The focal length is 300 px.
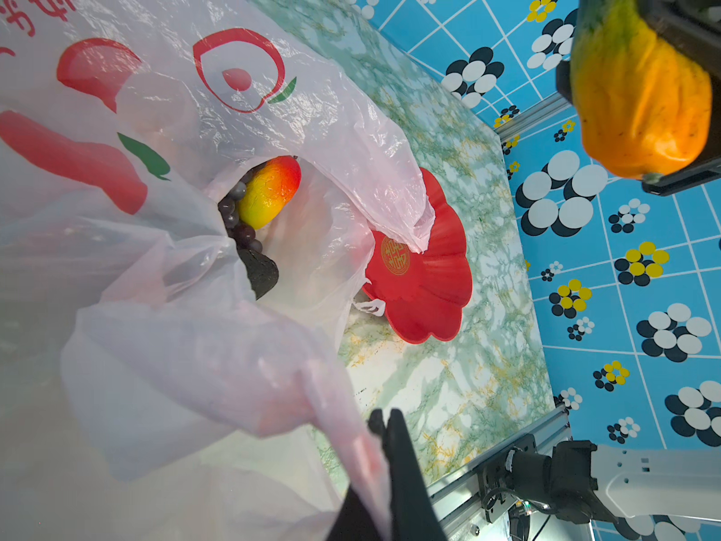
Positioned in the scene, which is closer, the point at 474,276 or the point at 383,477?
the point at 383,477

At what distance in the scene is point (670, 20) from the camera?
0.099m

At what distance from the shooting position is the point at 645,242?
623 mm

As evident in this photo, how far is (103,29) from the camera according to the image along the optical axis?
18.5 centimetres

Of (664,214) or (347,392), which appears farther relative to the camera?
(664,214)

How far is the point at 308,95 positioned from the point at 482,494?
1.785 feet

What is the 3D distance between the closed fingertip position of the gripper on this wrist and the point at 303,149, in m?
0.217

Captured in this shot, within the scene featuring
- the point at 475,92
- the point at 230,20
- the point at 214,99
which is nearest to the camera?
the point at 230,20

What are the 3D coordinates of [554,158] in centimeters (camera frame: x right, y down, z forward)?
(53.5, -29.0, 78.0)

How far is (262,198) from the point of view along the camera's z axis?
11.54 inches

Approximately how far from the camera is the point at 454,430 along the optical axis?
456 millimetres

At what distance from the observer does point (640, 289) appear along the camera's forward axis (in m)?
0.627

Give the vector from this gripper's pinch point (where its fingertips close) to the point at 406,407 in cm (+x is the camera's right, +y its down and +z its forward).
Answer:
(5.7, 12.2, 31.1)

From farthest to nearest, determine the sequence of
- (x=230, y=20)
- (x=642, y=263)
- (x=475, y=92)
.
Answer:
(x=475, y=92) → (x=642, y=263) → (x=230, y=20)

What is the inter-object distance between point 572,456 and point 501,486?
0.378 feet

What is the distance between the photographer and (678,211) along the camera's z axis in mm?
583

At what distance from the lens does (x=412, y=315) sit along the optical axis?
1.389 ft

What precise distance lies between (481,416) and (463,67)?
70.2 centimetres

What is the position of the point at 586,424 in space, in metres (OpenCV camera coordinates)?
(0.533, 0.336, 0.693)

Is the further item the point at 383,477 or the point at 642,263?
the point at 642,263

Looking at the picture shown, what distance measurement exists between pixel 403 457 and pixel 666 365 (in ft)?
2.685

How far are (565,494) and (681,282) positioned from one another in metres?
0.483

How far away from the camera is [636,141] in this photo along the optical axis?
107mm

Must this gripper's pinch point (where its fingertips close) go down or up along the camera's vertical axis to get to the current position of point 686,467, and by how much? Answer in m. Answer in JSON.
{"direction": "down", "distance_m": 0.159}

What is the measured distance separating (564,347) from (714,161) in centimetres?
72.6

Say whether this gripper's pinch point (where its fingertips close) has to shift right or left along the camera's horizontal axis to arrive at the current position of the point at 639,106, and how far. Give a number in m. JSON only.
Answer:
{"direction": "right", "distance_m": 0.100}

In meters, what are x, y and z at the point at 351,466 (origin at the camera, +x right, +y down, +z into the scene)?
(-0.001, 0.042, 0.073)
